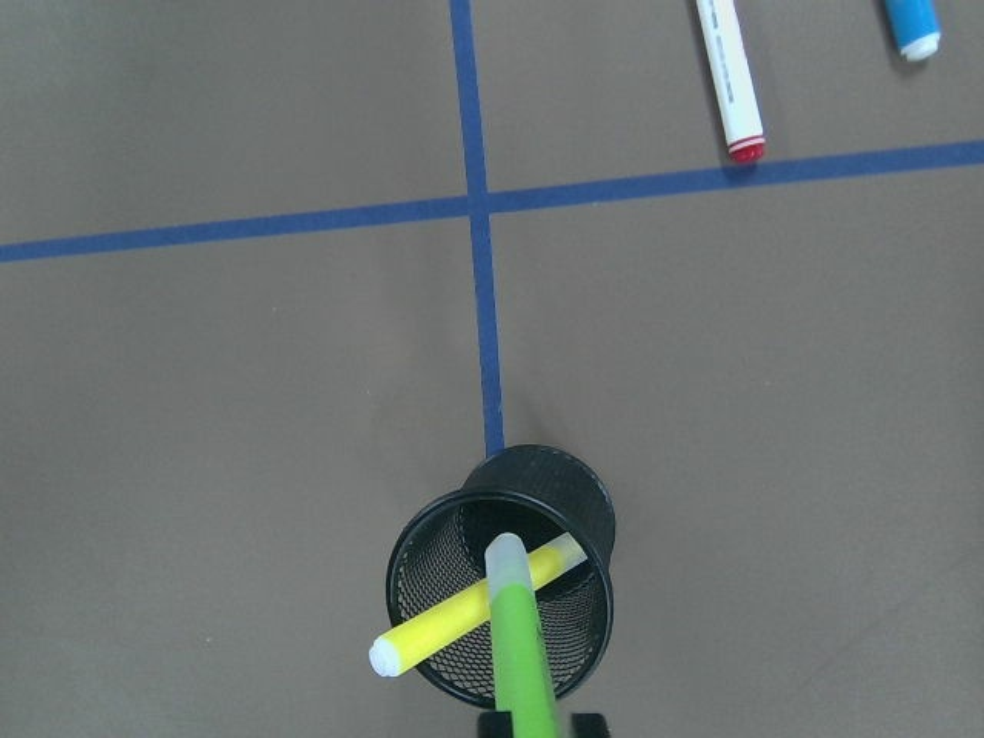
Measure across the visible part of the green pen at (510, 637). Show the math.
True size ~ 1.4 cm
Opposite edges: (492, 640), (541, 634)
Apparent size = sqrt((541 - 492)**2 + (640 - 634)**2) = 49 px
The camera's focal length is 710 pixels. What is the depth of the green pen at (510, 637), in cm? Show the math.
Distance from the camera = focal length * true size / apparent size = 710 * 1.4 / 49 = 20.3 cm
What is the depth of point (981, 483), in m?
0.322
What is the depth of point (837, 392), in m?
0.331
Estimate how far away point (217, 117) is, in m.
0.382
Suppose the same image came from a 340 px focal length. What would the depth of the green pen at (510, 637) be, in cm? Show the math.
Distance from the camera = focal length * true size / apparent size = 340 * 1.4 / 49 = 9.7 cm
